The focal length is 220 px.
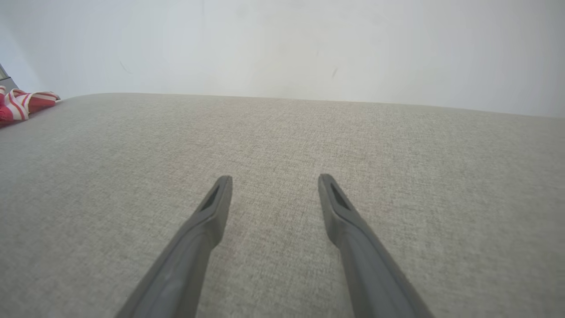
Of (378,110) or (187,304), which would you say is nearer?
(187,304)

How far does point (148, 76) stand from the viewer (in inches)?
21.95

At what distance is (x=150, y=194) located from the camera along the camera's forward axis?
130 millimetres

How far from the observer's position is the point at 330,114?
218mm

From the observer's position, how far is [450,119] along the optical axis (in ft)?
0.646

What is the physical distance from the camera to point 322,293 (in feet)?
0.275

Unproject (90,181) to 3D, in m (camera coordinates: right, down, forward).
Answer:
(-0.131, 0.004, 0.142)

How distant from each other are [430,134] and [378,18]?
28.2cm

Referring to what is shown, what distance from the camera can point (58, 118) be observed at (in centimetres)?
23.9

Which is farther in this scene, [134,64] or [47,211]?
[134,64]

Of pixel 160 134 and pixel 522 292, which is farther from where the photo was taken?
pixel 160 134

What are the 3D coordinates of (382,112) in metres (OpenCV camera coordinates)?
(0.099, -0.064, 0.218)

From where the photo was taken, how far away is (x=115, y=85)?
2.005ft

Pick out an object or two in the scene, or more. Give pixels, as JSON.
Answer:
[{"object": "garment", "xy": [22, 103]}]

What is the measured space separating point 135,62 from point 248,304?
68.6 centimetres

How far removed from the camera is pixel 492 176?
5.10 inches

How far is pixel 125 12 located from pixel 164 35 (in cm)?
11.5

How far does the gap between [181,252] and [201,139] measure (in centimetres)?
13.2
